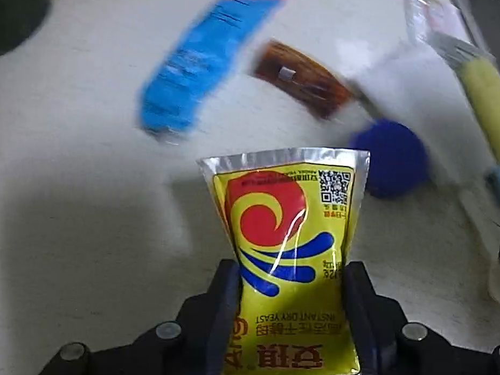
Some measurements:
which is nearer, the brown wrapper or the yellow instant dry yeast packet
yellow instant dry yeast packet
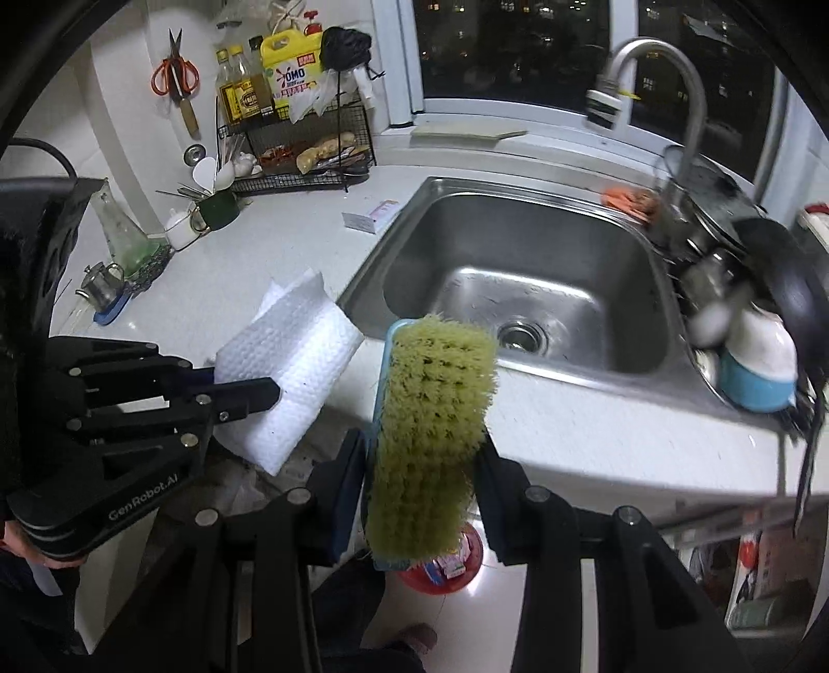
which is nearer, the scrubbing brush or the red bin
scrubbing brush
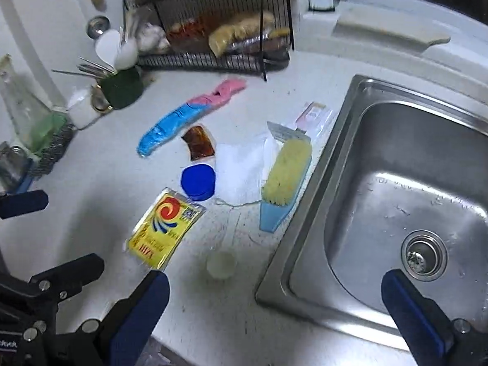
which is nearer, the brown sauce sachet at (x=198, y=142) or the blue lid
blue lid
